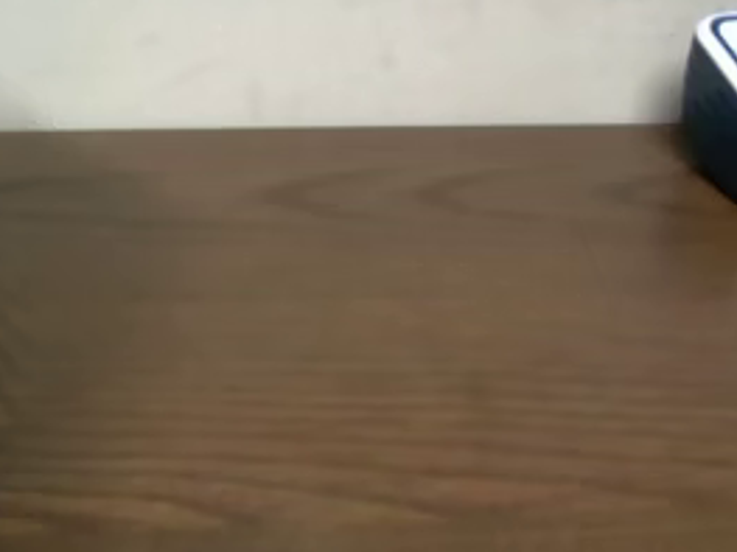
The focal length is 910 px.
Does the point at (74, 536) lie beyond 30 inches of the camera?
Nope

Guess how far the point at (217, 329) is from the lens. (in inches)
16.9 inches

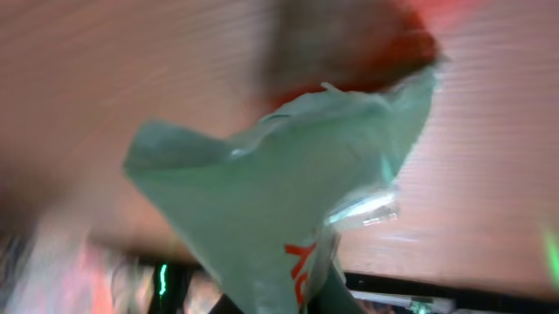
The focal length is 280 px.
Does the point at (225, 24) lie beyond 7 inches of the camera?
Nope

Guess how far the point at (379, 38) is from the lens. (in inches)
3.2 inches

